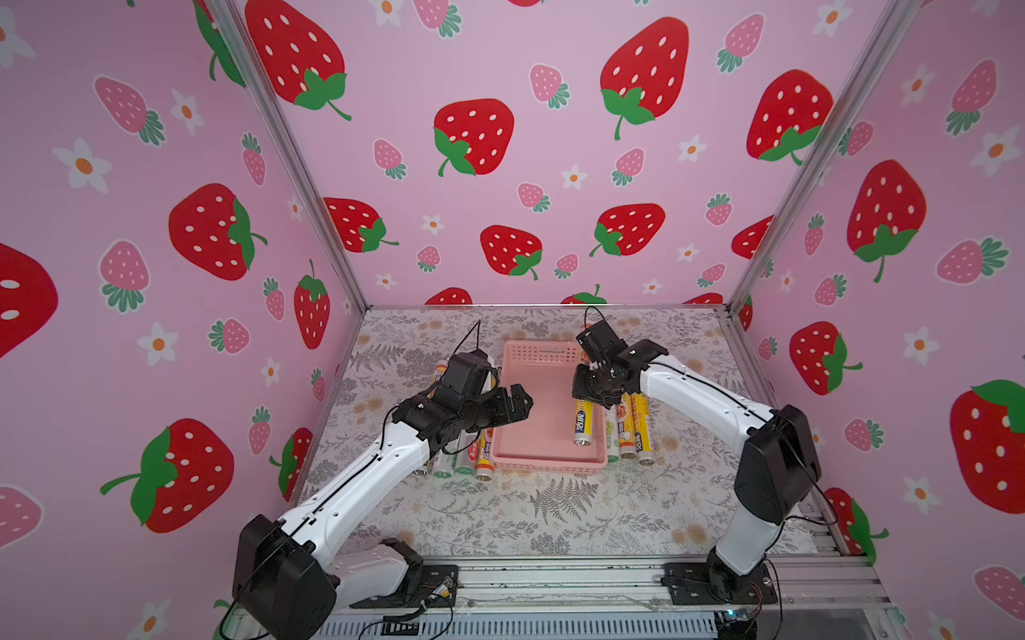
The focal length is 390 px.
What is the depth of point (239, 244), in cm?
74.9
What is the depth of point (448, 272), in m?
1.18
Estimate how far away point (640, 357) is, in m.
0.62
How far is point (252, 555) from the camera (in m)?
0.40
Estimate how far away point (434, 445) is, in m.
0.55
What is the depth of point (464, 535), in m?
0.82
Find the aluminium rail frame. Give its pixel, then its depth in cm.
(488, 585), 76.7 cm
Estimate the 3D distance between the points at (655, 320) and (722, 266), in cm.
24.9
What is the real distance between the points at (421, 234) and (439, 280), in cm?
16.1
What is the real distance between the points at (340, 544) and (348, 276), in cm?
87.7
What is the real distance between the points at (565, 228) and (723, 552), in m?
0.82
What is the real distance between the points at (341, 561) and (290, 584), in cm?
15.8
